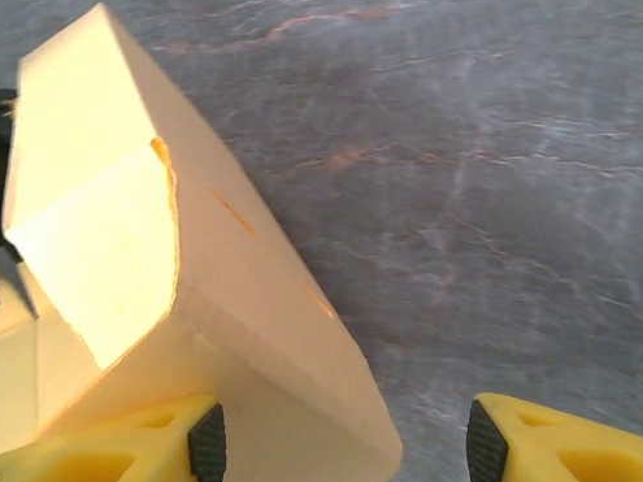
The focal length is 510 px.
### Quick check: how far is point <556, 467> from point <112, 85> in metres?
about 0.133 m

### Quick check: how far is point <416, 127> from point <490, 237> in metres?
about 0.070 m

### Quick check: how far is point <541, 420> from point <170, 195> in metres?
about 0.076 m

